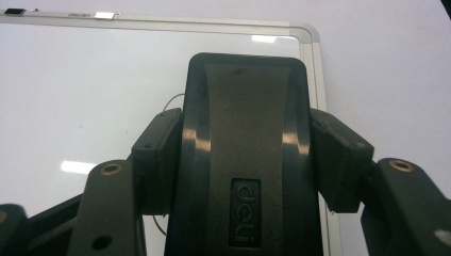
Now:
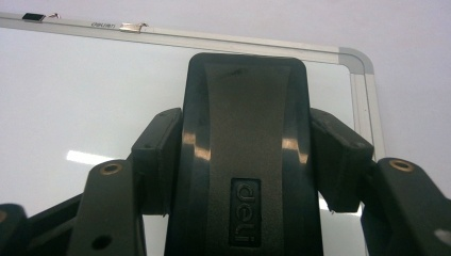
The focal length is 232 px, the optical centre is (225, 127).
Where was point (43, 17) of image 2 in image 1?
[23, 11]
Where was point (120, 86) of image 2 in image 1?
[96, 66]
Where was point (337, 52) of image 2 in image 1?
[290, 26]
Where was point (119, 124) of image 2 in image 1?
[95, 97]
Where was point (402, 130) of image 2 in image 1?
[345, 88]
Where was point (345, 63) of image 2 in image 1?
[295, 34]
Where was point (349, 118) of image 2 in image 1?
hidden
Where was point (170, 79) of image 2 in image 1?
[141, 57]
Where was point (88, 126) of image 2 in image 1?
[68, 100]
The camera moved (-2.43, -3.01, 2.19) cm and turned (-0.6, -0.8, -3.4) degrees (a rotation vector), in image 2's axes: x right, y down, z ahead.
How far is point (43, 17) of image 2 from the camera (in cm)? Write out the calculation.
Match in image 1: (23, 11)
Lens distortion: small
With the camera's turn undone = (23, 11) rotated by (0.6, 0.8, 3.4) degrees = (35, -2)
Shift in y = -2 - 17 = -19 px
Pixels from centre = -2 - 127 = -129 px
Depth = (focal length · move down - pixels from centre · move ahead) / shift = (232 · (-3.01) - (-129) · 2.19) / (-19) = (-698.32 - (-282.51)) / (-19) = -415.81 / (-19) = 21.9 cm
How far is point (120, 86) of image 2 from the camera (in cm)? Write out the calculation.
Match in image 1: (96, 66)
Lens distortion: small
With the camera's turn undone = (96, 66) rotated by (0.6, 0.8, 3.4) degrees = (104, 56)
Shift in y = 56 - 86 = -30 px
Pixels from centre = 56 - 127 = -71 px
Depth = (focal length · move down - pixels from centre · move ahead) / shift = (232 · (-3.01) - (-71) · 2.19) / (-30) = (-698.32 - (-155.49)) / (-30) = -542.83 / (-30) = 18.1 cm
